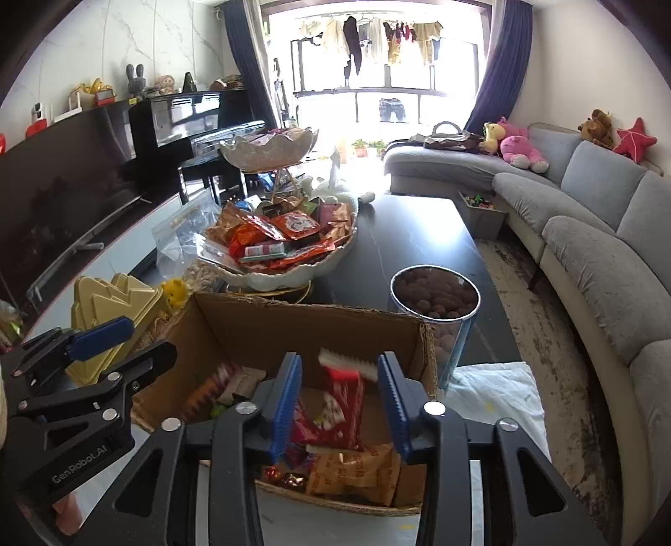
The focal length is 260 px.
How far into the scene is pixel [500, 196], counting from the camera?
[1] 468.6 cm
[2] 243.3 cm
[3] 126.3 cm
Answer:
[3] 126.3 cm
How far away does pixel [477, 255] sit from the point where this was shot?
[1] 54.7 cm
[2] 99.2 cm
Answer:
[1] 54.7 cm
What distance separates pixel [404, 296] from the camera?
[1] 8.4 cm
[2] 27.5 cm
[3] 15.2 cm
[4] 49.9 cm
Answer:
[2] 27.5 cm
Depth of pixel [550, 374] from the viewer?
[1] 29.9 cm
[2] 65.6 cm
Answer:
[2] 65.6 cm
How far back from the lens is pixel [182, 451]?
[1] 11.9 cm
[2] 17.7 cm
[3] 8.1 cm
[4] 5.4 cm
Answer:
[4] 5.4 cm
